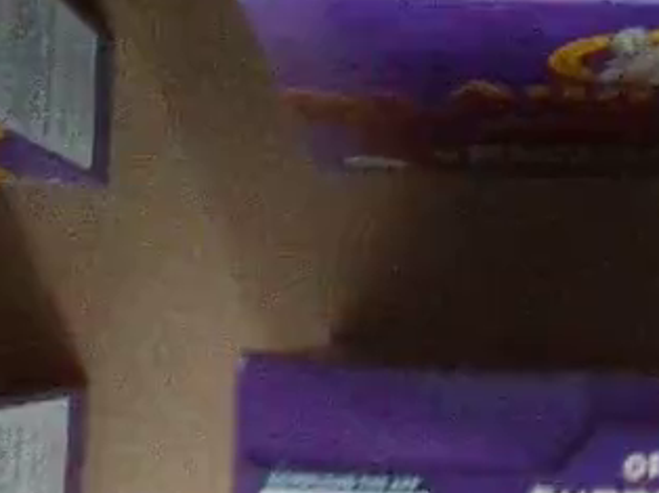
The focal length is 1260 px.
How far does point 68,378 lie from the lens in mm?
394

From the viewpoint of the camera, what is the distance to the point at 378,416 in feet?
0.610

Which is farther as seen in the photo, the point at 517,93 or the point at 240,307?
the point at 240,307

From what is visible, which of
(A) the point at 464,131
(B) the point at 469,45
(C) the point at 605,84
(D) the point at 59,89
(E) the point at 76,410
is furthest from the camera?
(E) the point at 76,410

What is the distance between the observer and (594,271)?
38.6 centimetres

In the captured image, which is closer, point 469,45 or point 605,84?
point 469,45

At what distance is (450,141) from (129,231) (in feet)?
0.417

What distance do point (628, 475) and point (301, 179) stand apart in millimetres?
227

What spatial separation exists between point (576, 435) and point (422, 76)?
0.284 ft

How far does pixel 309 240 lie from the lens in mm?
394

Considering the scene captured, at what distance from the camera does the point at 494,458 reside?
0.183 metres

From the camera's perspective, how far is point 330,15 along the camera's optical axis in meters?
0.205

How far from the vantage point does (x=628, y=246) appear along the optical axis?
38.6 centimetres

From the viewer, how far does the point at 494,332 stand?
0.387 metres

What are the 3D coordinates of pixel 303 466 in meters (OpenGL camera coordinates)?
(-0.004, -0.032, -0.186)

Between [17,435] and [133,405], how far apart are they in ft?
0.223

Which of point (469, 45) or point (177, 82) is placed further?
point (177, 82)

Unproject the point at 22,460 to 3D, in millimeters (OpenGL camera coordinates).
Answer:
(-79, -55, -330)

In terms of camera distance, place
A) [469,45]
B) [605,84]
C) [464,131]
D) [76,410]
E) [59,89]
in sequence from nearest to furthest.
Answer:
[469,45], [605,84], [464,131], [59,89], [76,410]

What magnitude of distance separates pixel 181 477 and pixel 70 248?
78 millimetres

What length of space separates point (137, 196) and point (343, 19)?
0.200m

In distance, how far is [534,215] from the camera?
389 millimetres

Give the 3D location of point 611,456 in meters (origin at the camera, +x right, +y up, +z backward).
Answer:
(0.040, -0.030, -0.181)
